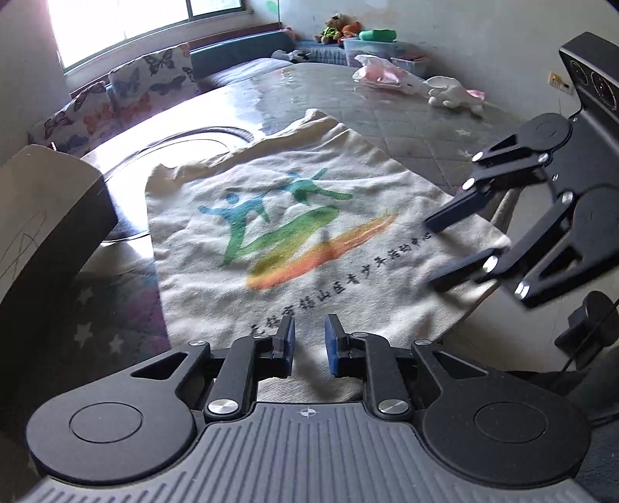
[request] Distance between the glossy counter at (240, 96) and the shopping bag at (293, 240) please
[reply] 47.5 centimeters
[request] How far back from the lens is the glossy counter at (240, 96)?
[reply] 54.1 centimeters
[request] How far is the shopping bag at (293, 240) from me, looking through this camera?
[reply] 22.1 centimeters
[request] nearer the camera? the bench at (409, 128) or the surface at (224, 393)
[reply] The surface at (224, 393)
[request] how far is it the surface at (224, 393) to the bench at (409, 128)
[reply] 39.8 centimeters
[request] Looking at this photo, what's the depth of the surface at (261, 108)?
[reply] 46.3 centimeters
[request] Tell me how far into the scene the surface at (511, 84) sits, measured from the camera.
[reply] 128.4 centimeters
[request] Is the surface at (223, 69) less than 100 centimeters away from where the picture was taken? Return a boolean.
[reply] False
